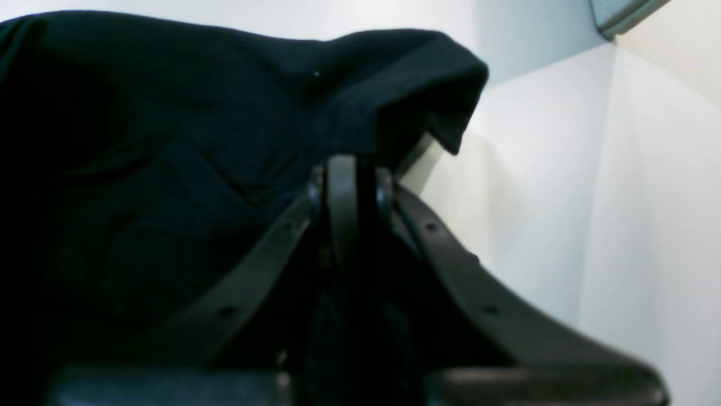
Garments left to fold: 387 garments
distance camera the point at (155,195)
Tell me briefly. Answer: Close to 15.2 cm.
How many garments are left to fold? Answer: 387 garments
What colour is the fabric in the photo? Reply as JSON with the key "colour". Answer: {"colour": "black"}
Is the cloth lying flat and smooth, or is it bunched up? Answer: Bunched up
Need to know if the point at (677,358) is further from the camera than the point at (110,204). Answer: Yes
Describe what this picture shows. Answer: A dark gripper reaches in from the bottom of the view towards a rumpled piece of dark cloth, with pale surfaces behind it.
Find the distance between the spot at (169,170) and the camera. Tell me briefly. Answer: Somewhere near 15.5 cm.
